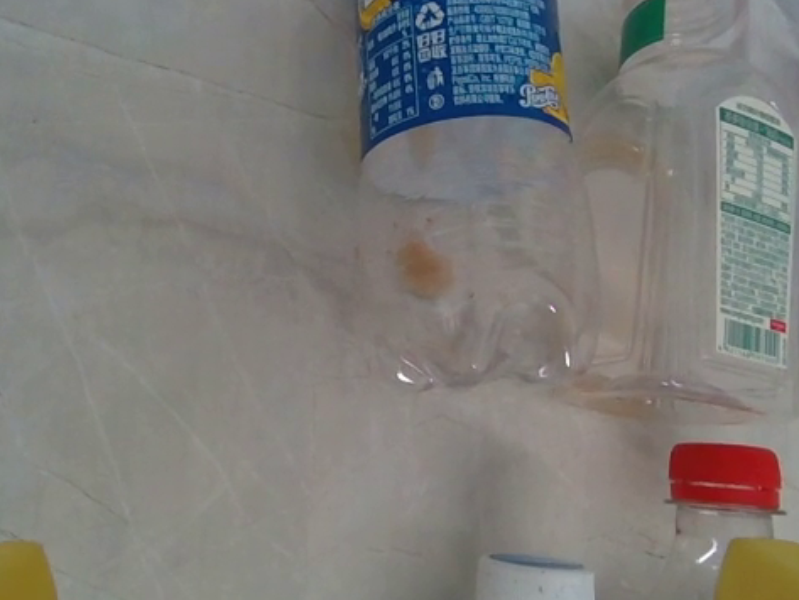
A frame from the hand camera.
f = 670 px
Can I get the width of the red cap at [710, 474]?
17 mm

